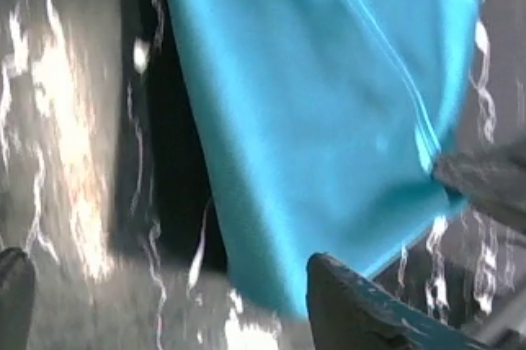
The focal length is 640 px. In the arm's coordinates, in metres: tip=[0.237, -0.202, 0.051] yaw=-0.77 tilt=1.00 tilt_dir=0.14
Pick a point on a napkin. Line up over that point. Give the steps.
Napkin: pixel (312, 2)
Where the gripper would land: (64, 235)
Offset right in the picture ≈ 0.102 m
Offset up in the picture ≈ 0.074 m
Picture right, in the arm's axes = (cos(yaw), sin(yaw)) = (cos(-0.77), sin(-0.77)) = (0.718, -0.696)
Picture up, in the arm's axes = (-sin(yaw), cos(yaw)) = (0.696, 0.718)
Move = offset right × picture right + offset up × picture up = 0.102 × (0.718, -0.696) + 0.074 × (0.696, 0.718) = (0.125, -0.018) m
Goal = tip + move = (0.237, -0.202) + (0.125, -0.018) = (0.362, -0.220) m
Length of the move = √(0.125² + (-0.018)²) = 0.126 m
Lined up already (within 0.02 m)? 0.126 ≥ 0.02, so no
